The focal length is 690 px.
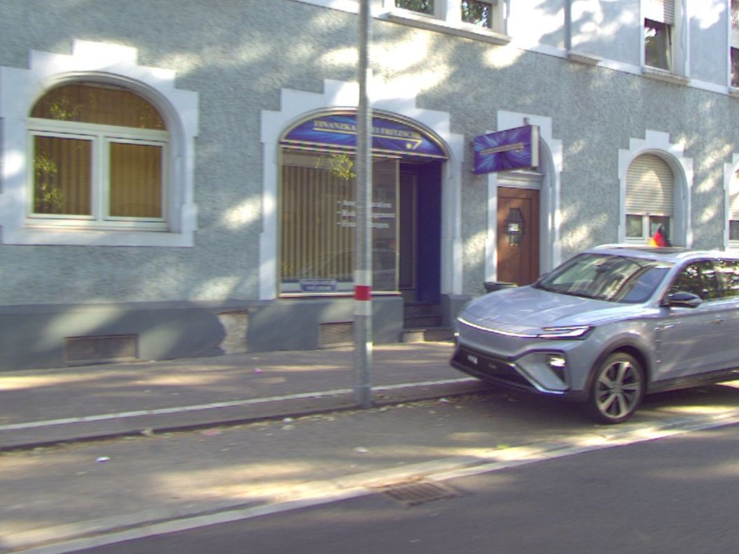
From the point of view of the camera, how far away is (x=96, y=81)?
852cm

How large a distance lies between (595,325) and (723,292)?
2041mm

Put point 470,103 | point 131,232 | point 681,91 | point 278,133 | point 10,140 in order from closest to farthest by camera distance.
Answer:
point 10,140 → point 131,232 → point 278,133 → point 470,103 → point 681,91

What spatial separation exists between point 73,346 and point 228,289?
2049 mm

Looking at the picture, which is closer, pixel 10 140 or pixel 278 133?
pixel 10 140

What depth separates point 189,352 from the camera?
9.00 m

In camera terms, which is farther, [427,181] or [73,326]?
[427,181]

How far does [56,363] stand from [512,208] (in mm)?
7948

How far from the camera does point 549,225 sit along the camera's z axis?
1257 cm

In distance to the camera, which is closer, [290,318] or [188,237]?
[188,237]

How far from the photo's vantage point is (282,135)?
9651 millimetres

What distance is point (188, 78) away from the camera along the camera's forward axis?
8948 mm

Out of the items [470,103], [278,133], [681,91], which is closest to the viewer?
[278,133]

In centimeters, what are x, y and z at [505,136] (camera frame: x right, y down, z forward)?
(208, -208, 1060)

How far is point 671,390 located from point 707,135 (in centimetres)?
913

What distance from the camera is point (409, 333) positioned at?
10.8 m

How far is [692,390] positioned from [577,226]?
5.46 m

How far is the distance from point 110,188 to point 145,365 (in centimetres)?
252

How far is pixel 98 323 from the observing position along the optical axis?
839 cm

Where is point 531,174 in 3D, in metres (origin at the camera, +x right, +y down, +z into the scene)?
(2.93, -1.80, 12.55)

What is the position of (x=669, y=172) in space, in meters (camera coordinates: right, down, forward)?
(6.32, -2.14, 14.71)

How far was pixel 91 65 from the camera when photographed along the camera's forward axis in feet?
27.3

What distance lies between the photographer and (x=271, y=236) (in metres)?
9.67
